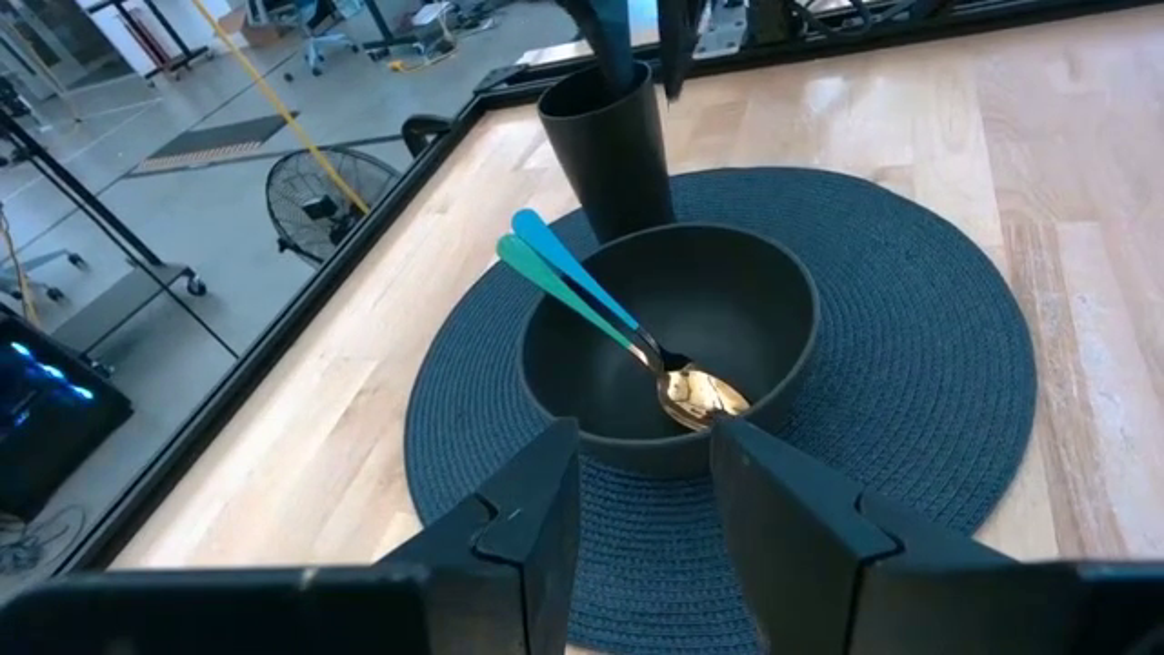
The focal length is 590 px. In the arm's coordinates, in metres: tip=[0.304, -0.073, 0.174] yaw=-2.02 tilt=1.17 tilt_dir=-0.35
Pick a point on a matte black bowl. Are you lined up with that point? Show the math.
Matte black bowl: pixel (717, 290)
Where the gripper would land if lowered straight down: below the image
Offset right in the image ≈ 0.032 m
Offset up in the image ≈ 0.195 m
Image right, in the arm's axes = (cos(yaw), sin(yaw)) = (cos(-2.02), sin(-2.02)) = (-0.434, -0.901)
Image up, in the arm's axes = (-sin(yaw), cos(yaw)) = (0.901, -0.434)
Move = offset right * image right + offset up * image up = 0.032 * (-0.434, -0.901) + 0.195 * (0.901, -0.434) = (0.162, -0.113) m
Target = tip + move = (0.304, -0.073) + (0.162, -0.113) = (0.466, -0.186) m
Length of the move = sqrt(0.162^2 + (-0.113)^2) = 0.198 m
Lined up (within 0.02 m)? 0.198 >= 0.02, so no
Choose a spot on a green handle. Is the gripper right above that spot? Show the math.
Green handle: pixel (515, 253)
Where the gripper would land if lowered straight down: below the image
Offset right in the image ≈ -0.074 m
Offset up in the image ≈ 0.205 m
Image right, in the arm's axes = (cos(yaw), sin(yaw)) = (cos(-2.02), sin(-2.02)) = (-0.434, -0.901)
Image up, in the arm's axes = (-sin(yaw), cos(yaw)) = (0.901, -0.434)
Move = offset right * image right + offset up * image up = -0.074 * (-0.434, -0.901) + 0.205 * (0.901, -0.434) = (0.217, -0.022) m
Target = tip + move = (0.304, -0.073) + (0.217, -0.022) = (0.521, -0.095) m
Length of the move = sqrt(0.217^2 + (-0.022)^2) = 0.218 m
Lined up (within 0.02 m)? 0.218 >= 0.02, so no
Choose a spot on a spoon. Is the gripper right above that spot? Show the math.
Spoon: pixel (697, 393)
Where the gripper would land if lowered straight down: below the image
Offset right in the image ≈ 0.010 m
Offset up in the image ≈ 0.135 m
Image right, in the arm's axes = (cos(yaw), sin(yaw)) = (cos(-2.02), sin(-2.02)) = (-0.434, -0.901)
Image up, in the arm's axes = (-sin(yaw), cos(yaw)) = (0.901, -0.434)
Move = offset right * image right + offset up * image up = 0.010 * (-0.434, -0.901) + 0.135 * (0.901, -0.434) = (0.117, -0.068) m
Target = tip + move = (0.304, -0.073) + (0.117, -0.068) = (0.421, -0.141) m
Length of the move = sqrt(0.117^2 + (-0.068)^2) = 0.135 m
Lined up (within 0.02 m)? 0.135 >= 0.02, so no
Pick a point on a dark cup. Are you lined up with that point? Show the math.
Dark cup: pixel (604, 130)
Where the gripper would land if lowered straight down: below the image
Offset right in the image ≈ -0.017 m
Offset up in the image ≈ 0.291 m
Image right, in the arm's axes = (cos(yaw), sin(yaw)) = (cos(-2.02), sin(-2.02)) = (-0.434, -0.901)
Image up, in the arm's axes = (-sin(yaw), cos(yaw)) = (0.901, -0.434)
Move = offset right * image right + offset up * image up = -0.017 * (-0.434, -0.901) + 0.291 * (0.901, -0.434) = (0.270, -0.111) m
Target = tip + move = (0.304, -0.073) + (0.270, -0.111) = (0.574, -0.184) m
Length of the move = sqrt(0.270^2 + (-0.111)^2) = 0.292 m
Lined up (within 0.02 m)? 0.292 >= 0.02, so no
